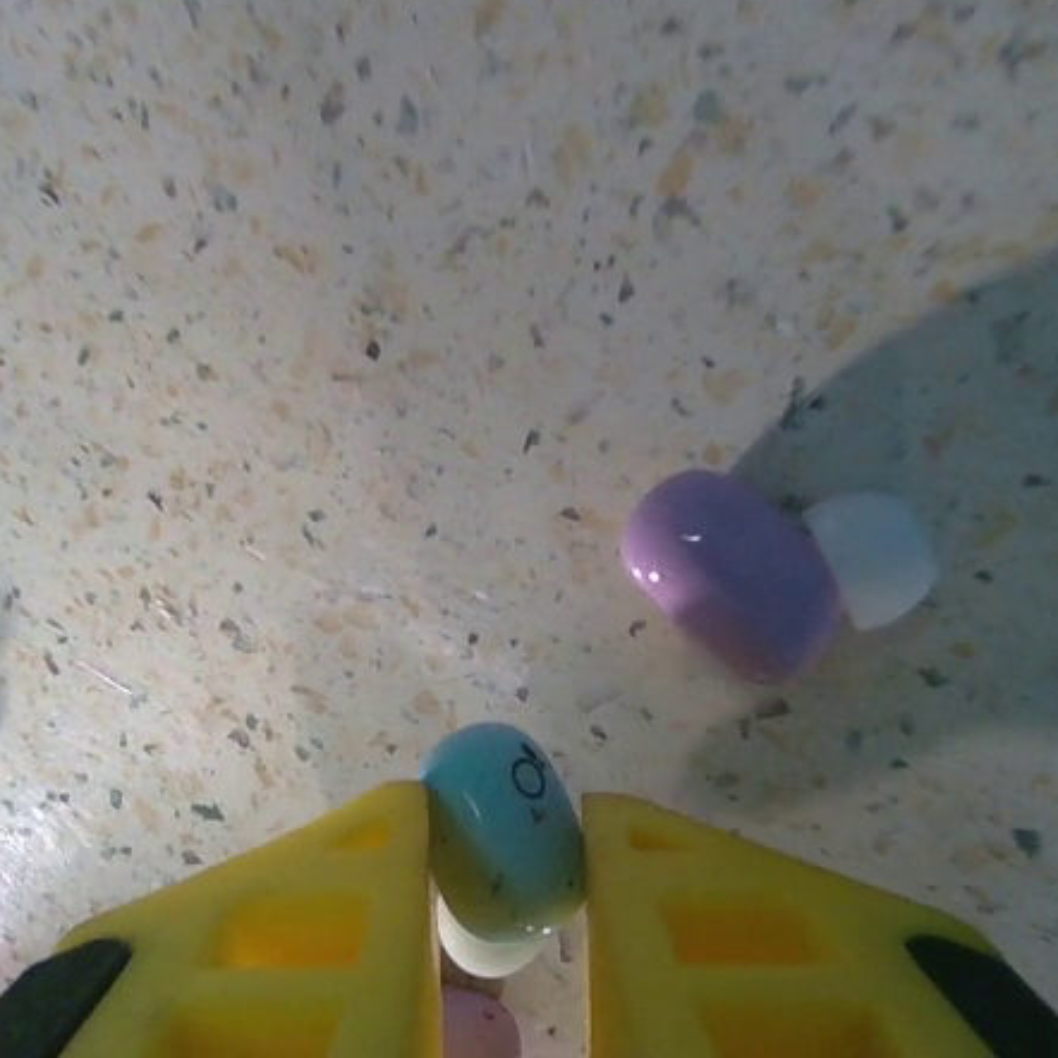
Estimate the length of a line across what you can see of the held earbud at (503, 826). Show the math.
True size ≈ 2.5 cm
Edges: (491, 724), (521, 969)
Size in pixels = √((521 - 491)² + (969 - 724)²) = 247 px
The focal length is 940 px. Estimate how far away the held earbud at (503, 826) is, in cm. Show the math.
Depth = focal length × true size / size in pixels = 940 × 2.5 / 247 = 9.5 cm
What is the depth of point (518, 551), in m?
0.106
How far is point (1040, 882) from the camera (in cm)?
8.8
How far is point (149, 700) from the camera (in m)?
0.134
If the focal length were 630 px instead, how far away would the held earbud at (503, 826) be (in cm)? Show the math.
Depth = focal length × true size / size in pixels = 630 × 2.5 / 247 = 6.4 cm
